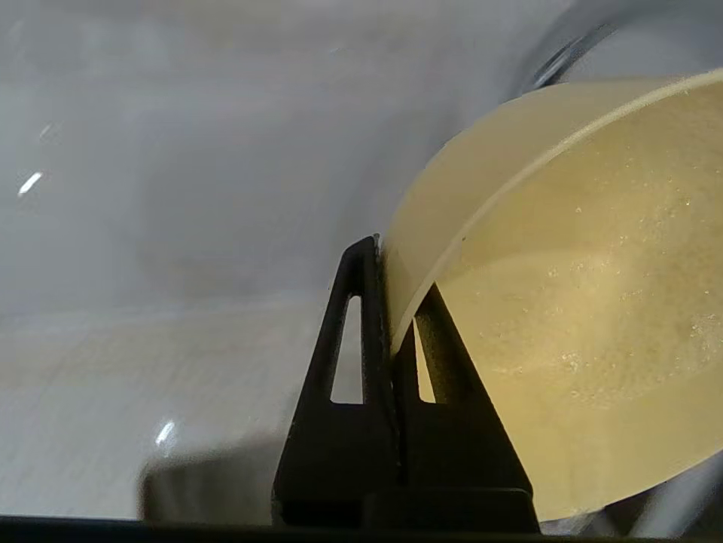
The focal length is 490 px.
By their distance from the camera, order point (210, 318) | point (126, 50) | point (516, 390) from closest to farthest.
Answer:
point (516, 390), point (126, 50), point (210, 318)

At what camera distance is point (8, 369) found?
416 mm

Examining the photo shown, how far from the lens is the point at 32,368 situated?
0.423 metres

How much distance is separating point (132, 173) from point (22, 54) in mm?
100

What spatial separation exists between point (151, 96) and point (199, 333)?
0.761ft

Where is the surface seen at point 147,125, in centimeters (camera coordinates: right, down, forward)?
(-15.6, -10.6, 34.9)

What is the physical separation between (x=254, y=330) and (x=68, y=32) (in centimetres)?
29.9

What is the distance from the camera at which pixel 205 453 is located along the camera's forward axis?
1.307 ft

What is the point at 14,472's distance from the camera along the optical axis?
1.185 feet

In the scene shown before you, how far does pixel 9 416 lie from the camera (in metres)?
0.396

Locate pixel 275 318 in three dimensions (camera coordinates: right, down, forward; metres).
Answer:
(-0.089, 0.049, 0.501)

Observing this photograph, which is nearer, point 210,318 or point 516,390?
point 516,390

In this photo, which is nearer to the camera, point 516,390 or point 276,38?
point 516,390

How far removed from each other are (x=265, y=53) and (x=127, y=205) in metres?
0.159

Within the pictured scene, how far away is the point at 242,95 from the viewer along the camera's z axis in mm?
362

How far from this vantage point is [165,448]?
388 mm

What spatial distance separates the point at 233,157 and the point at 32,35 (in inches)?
5.95

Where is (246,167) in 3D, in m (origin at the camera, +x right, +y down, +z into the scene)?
(-0.094, -0.085, 0.395)

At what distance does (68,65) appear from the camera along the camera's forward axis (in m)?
0.314

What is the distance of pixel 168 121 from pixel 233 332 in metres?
0.221

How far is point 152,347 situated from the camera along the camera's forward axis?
0.463 m

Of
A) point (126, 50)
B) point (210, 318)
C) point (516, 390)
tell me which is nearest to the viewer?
point (516, 390)

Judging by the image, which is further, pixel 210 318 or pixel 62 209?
pixel 210 318
